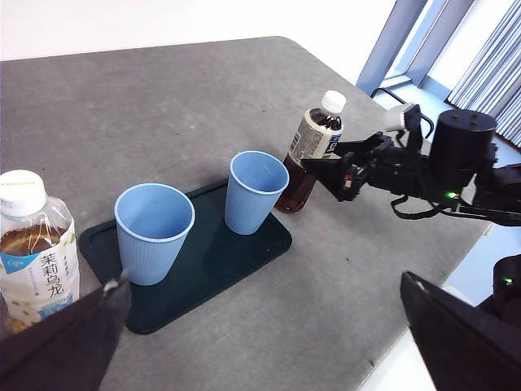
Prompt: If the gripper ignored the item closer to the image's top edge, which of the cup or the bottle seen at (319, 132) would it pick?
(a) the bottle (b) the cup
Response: b

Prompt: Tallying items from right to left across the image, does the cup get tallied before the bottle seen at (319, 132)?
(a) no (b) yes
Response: a

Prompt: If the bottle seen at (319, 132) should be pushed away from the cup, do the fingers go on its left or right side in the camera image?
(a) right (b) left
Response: b

